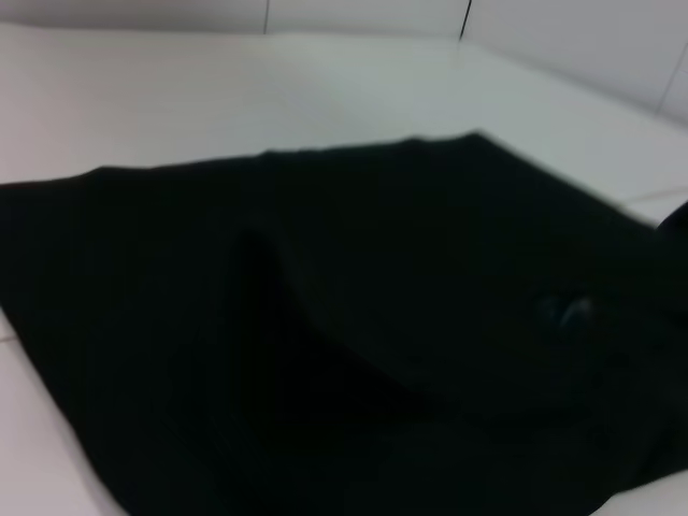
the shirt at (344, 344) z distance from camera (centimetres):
36.2
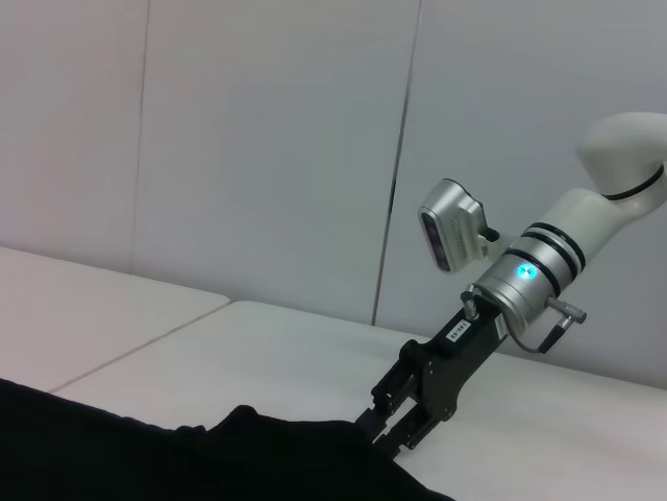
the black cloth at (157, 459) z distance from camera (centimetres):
45.4
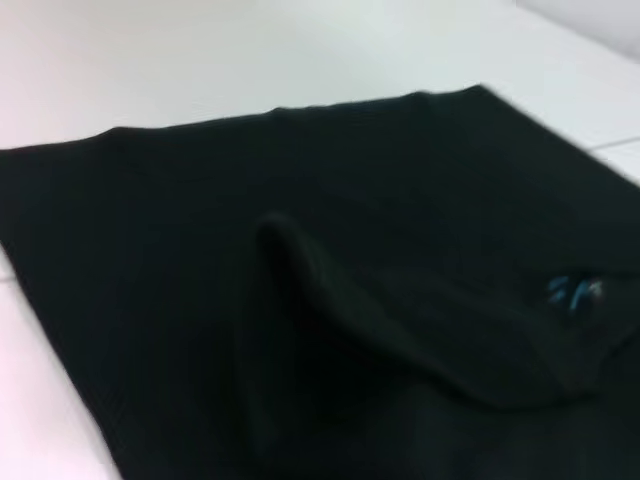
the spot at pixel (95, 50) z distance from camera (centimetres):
56.2
